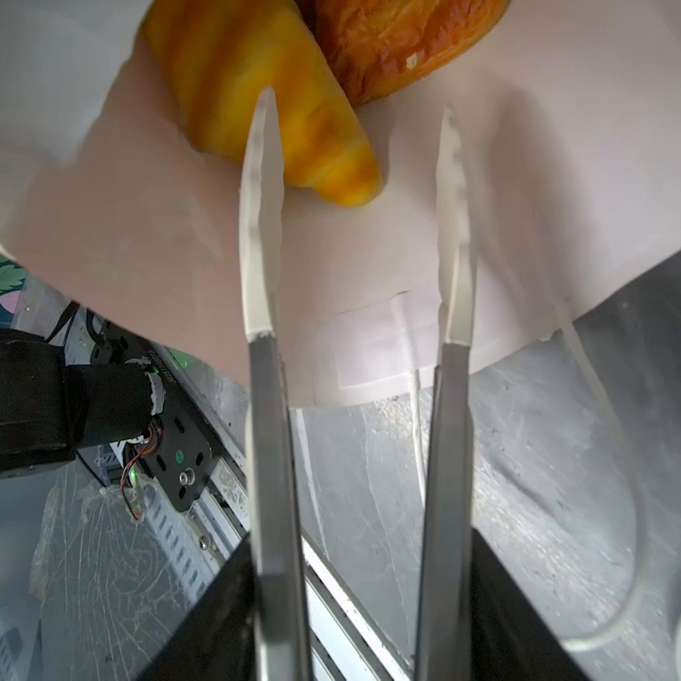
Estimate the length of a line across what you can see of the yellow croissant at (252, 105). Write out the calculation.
Physical size ≈ 6.4 cm
Edge pixels: (189, 140), (327, 65)
Apparent size = √((327 − 189)² + (140 − 65)²) = 157 px
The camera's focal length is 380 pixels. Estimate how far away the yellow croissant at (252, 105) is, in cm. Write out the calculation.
Distance = focal length × physical size ÷ apparent size = 380 × 6.4 ÷ 157 = 15.5 cm
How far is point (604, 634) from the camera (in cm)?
17.5
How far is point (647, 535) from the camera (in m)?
0.168
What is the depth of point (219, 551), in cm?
30.3
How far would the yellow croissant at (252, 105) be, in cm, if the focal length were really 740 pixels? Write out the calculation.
Distance = focal length × physical size ÷ apparent size = 740 × 6.4 ÷ 157 = 30.2 cm
